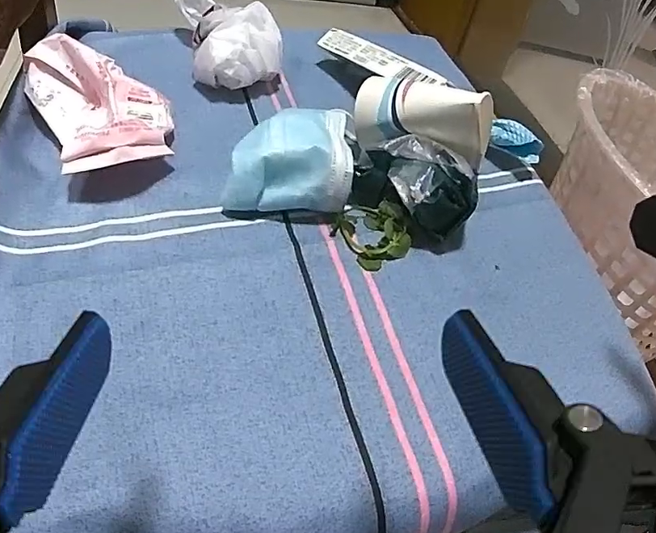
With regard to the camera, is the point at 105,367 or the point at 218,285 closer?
the point at 105,367

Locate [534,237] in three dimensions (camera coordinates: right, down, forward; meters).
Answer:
(0.142, -0.016, 0.320)

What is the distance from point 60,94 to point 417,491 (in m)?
0.317

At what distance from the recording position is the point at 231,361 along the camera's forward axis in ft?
0.748

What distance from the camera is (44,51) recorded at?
10.88 inches

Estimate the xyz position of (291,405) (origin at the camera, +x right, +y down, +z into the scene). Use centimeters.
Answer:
(-1.6, 6.4, 22.1)

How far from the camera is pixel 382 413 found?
0.227 metres

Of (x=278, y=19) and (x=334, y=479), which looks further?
(x=278, y=19)

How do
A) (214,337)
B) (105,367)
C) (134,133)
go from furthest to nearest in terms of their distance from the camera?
(134,133) > (214,337) > (105,367)

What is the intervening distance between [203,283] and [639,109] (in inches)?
19.44

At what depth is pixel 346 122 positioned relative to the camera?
11.88 inches

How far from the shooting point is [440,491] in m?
0.208

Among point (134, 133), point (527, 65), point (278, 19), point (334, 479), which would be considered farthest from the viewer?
point (278, 19)

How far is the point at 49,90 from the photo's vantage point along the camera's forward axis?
0.282 m

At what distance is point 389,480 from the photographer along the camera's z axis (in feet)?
0.680

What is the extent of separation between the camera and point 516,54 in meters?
1.062

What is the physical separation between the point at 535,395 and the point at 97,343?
0.299ft

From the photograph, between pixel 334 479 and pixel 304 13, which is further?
pixel 304 13

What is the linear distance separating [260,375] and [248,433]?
0.030 meters

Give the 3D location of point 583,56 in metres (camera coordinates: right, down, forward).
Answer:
(0.537, -0.401, 0.854)

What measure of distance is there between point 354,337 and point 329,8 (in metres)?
1.539

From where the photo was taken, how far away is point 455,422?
0.753 ft

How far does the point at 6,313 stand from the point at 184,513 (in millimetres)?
131
